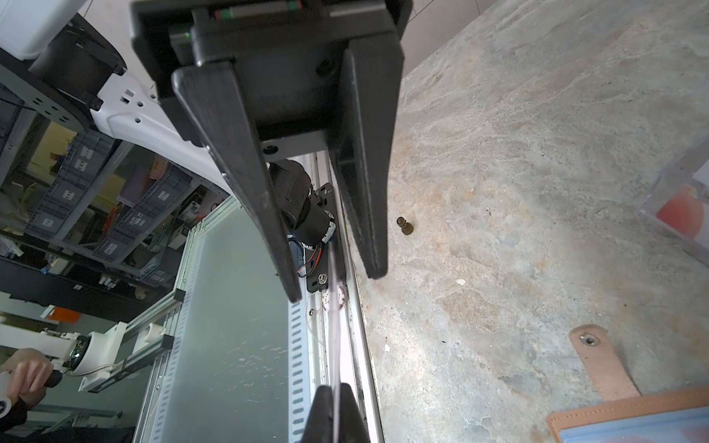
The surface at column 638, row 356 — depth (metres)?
It's 0.228 m away.
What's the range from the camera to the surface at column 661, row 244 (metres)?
It's about 0.254 m away.
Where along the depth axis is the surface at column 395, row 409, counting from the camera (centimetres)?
That's 30.0 cm.
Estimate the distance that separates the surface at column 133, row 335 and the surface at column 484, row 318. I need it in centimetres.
Around 93.1 cm.
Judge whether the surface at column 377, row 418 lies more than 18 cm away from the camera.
Yes.
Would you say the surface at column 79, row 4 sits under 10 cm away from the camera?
No.
